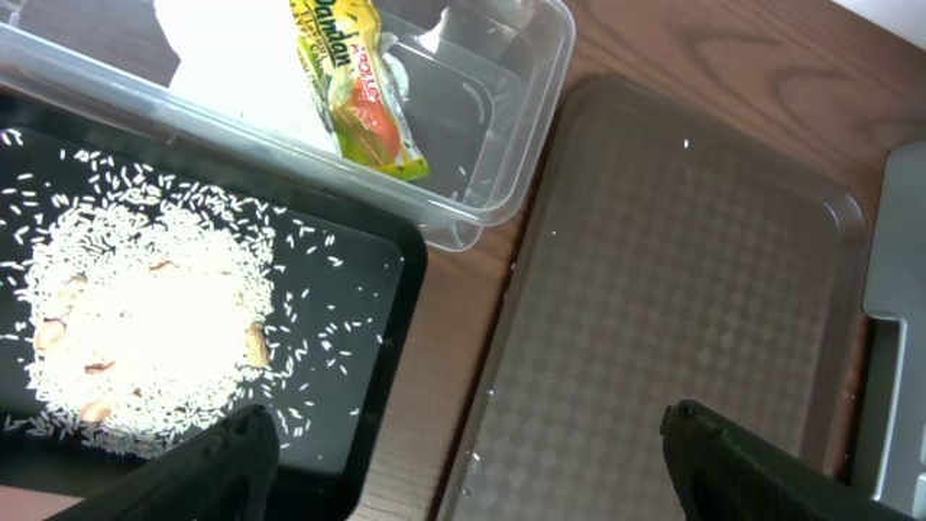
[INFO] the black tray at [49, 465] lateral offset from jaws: Left 23.3 centimetres
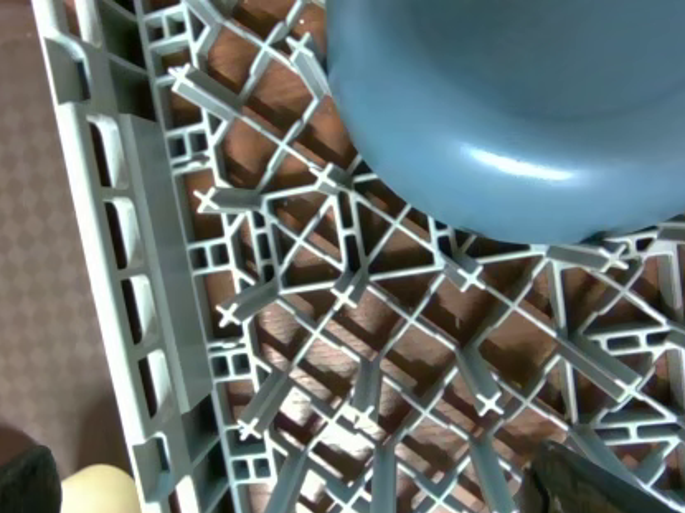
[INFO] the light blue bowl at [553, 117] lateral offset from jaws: Right 9.5 centimetres
